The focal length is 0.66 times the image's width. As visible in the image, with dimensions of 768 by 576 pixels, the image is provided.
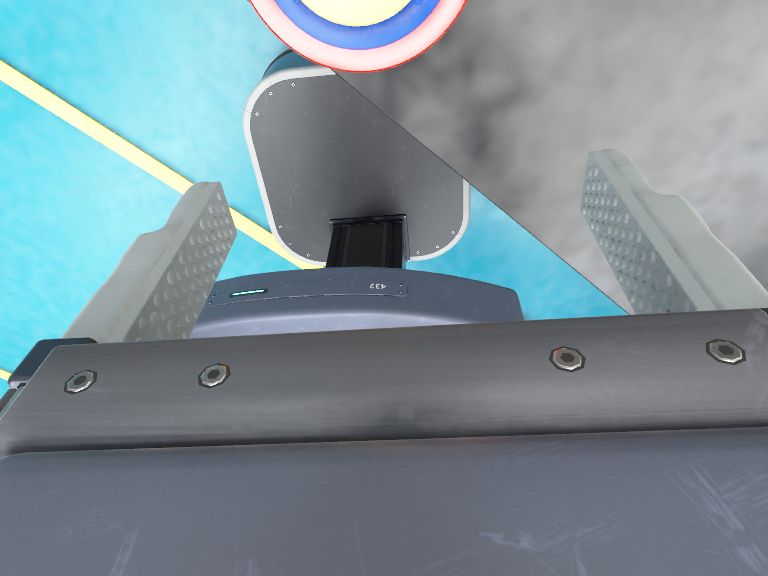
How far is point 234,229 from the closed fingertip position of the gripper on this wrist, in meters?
0.056

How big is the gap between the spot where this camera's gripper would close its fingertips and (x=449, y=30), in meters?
0.286

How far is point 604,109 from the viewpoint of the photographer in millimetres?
423

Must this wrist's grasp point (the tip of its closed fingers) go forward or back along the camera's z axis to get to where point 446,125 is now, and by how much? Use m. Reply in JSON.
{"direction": "forward", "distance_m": 0.275}

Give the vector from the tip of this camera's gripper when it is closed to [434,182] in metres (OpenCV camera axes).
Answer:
(0.107, -0.205, 0.976)

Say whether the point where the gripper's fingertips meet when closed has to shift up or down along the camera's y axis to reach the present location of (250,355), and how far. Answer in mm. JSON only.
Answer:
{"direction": "down", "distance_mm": 39}

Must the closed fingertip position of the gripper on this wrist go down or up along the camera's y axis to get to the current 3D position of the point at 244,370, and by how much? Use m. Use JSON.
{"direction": "down", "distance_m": 0.041}

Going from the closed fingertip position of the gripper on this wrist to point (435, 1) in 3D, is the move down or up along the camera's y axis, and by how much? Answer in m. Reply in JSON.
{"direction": "up", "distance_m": 0.169}

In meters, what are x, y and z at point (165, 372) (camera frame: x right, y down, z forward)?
(-0.033, 0.013, 0.077)

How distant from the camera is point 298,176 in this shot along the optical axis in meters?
1.138

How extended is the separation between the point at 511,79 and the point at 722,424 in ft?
1.309

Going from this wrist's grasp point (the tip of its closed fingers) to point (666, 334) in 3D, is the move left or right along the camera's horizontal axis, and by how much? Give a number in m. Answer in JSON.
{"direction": "right", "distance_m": 0.034}

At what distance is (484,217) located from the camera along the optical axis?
147.7 centimetres

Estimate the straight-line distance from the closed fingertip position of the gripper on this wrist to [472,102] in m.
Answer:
0.297

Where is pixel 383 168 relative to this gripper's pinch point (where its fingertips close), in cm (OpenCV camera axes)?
(-0.7, -23.2, 95.9)

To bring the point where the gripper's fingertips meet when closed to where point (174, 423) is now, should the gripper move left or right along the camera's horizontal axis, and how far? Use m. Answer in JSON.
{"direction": "left", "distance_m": 0.034}

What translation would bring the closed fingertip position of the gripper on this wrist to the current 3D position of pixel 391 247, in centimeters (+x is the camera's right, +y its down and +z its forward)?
(1.1, -5.9, 95.1)

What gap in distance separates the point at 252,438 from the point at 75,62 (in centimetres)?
149.7

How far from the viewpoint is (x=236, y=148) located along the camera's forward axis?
4.490 feet

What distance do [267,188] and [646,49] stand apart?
2.940 feet
